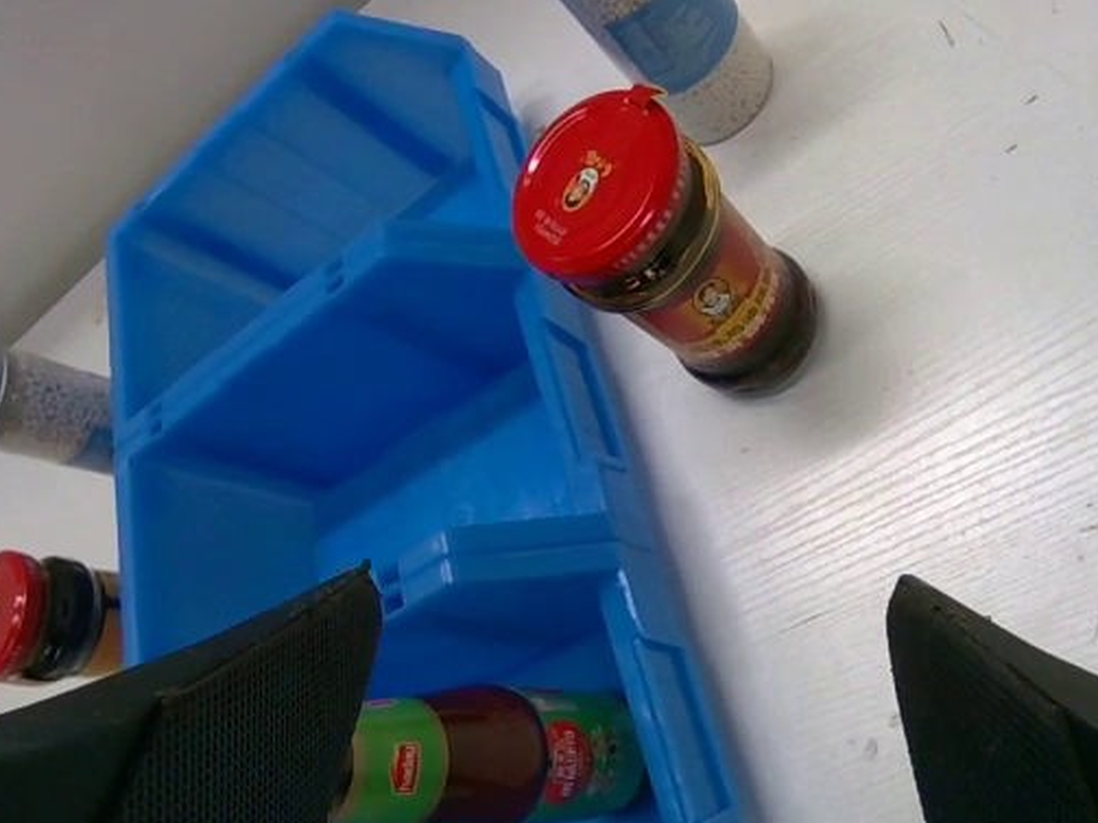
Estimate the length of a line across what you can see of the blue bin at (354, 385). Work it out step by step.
Real size ≈ 25.2 cm
Edge pixels: (128, 621), (633, 452)
Size in the image = √((633 - 128)² + (621 - 452)²) = 533 px
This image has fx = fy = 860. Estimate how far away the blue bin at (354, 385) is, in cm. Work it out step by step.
Distance from the camera = focal length · real size / size in the image = 860 · 25.2 / 533 = 40.7 cm
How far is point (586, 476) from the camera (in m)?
0.355
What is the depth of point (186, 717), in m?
0.091
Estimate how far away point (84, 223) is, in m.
0.725
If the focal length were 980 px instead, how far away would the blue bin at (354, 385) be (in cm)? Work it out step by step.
Distance from the camera = focal length · real size / size in the image = 980 · 25.2 / 533 = 46.3 cm
